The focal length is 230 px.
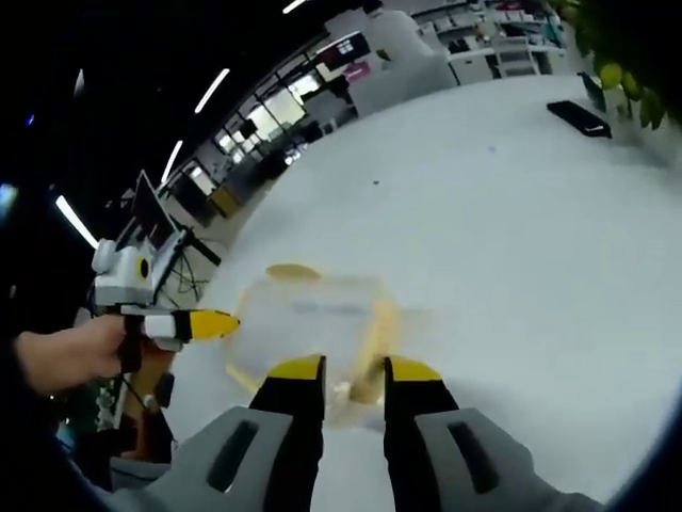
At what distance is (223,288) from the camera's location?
472mm

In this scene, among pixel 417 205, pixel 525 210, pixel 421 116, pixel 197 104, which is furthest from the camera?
pixel 197 104

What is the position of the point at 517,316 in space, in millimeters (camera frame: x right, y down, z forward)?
(133, 45, 139)

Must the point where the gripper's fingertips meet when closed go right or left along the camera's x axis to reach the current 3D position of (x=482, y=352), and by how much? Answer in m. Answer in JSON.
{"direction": "right", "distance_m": 0.089}

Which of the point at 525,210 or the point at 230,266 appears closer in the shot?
the point at 525,210

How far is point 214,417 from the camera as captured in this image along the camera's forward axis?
231 mm

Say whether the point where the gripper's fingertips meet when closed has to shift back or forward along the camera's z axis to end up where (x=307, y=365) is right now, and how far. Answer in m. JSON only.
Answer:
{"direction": "back", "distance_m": 0.034}

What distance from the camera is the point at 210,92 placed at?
10.126 ft

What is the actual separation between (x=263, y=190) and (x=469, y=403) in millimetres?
4770

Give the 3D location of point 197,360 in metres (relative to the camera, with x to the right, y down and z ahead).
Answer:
(-0.312, 0.206, 0.352)

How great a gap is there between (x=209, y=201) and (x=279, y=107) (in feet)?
8.821

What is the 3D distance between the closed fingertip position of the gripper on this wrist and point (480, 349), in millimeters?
91

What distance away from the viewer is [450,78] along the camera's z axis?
1.974 ft

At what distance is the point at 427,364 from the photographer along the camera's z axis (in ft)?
0.523

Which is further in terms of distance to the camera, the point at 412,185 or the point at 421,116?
the point at 421,116

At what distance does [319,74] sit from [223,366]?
5518mm

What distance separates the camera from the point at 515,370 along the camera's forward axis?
0.381 ft

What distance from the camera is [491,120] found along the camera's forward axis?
329 mm

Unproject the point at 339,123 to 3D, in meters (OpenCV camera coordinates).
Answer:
(-0.118, -1.515, 2.190)

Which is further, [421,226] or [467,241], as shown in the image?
[421,226]

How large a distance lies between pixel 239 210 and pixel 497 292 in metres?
5.004

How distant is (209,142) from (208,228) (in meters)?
2.204

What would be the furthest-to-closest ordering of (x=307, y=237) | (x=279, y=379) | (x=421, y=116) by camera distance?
(x=421, y=116)
(x=307, y=237)
(x=279, y=379)

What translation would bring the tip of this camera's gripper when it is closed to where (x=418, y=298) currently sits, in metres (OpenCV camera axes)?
(0.053, -0.019, 0.076)

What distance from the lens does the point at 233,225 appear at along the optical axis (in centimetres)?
389.3

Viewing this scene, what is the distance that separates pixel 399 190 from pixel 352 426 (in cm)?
31.4

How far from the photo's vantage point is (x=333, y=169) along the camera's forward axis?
0.555 meters
